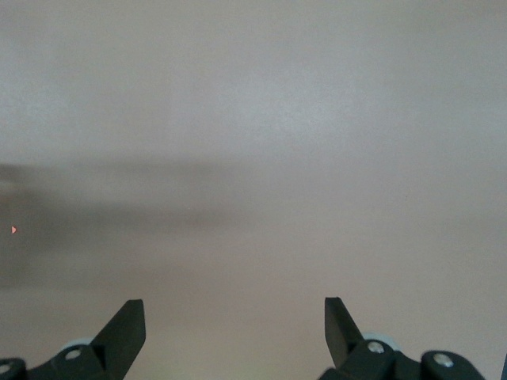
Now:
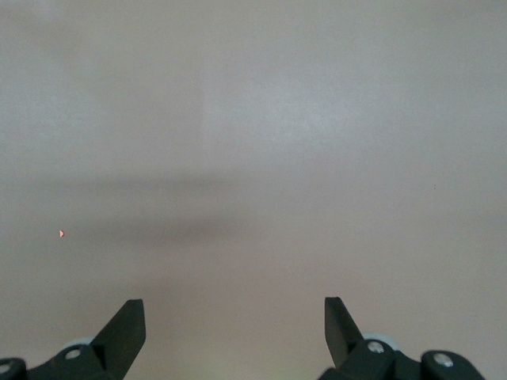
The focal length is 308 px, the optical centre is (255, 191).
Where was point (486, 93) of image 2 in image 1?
[462, 105]
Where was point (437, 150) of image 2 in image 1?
[411, 161]
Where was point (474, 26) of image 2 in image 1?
[454, 35]
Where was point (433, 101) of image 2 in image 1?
[410, 110]
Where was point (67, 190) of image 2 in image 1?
[21, 184]
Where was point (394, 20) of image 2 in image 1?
[373, 23]
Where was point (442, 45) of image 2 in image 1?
[421, 53]
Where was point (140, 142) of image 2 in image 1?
[102, 136]
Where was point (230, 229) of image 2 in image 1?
[195, 233]
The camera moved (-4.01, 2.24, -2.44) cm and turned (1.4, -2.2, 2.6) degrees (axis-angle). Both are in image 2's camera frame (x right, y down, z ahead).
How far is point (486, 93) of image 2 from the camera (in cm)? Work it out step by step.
In image 1: (462, 105)
Lens distortion: small
Corrected for the turn = (462, 105) rotated by (-1.4, 2.2, -2.6) degrees = (474, 101)
Shift in x = 474 − 486 = -12 px
Pixels from centre = 474 − 255 = 219 px
Depth = (focal length × move right − pixels from centre × move ahead) ÷ shift = (308 × (-4.01) − 219 × (-2.44)) ÷ (-12) = (-1235.08 − (-534.36)) ÷ (-12) = -700.72 ÷ (-12) = 58.4 cm
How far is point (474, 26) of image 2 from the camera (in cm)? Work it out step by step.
In image 1: (454, 35)
Lens distortion: small
Corrected for the turn = (454, 35) rotated by (-1.4, 2.2, -2.6) degrees = (461, 31)
Shift in x = 461 − 474 = -13 px
Pixels from centre = 461 − 255 = 206 px
Depth = (focal length × move right − pixels from centre × move ahead) ÷ shift = (308 × (-4.01) − 206 × (-2.44)) ÷ (-13) = (-1235.08 − (-502.64)) ÷ (-13) = -732.44 ÷ (-13) = 56.3 cm
